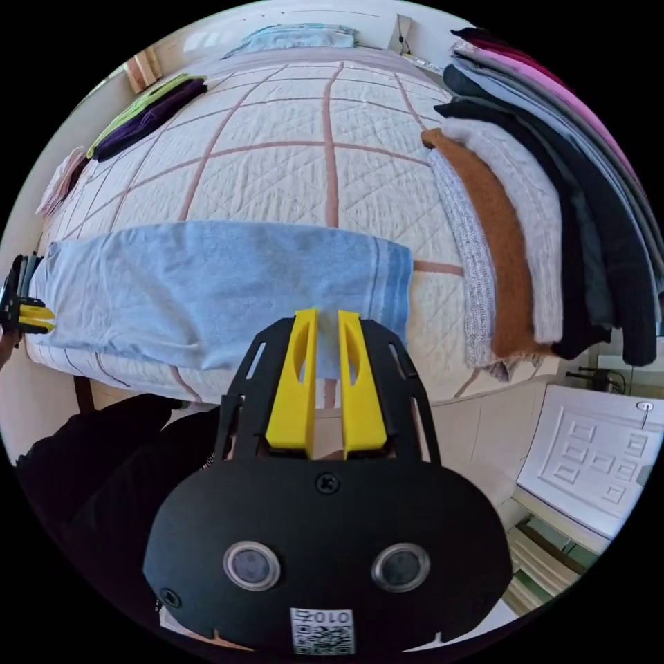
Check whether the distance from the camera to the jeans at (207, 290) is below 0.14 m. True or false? false
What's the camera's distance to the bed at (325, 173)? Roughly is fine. 0.19 m
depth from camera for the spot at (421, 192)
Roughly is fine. 0.21 m
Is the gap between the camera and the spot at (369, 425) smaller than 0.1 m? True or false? true
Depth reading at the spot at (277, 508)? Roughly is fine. 0.04 m
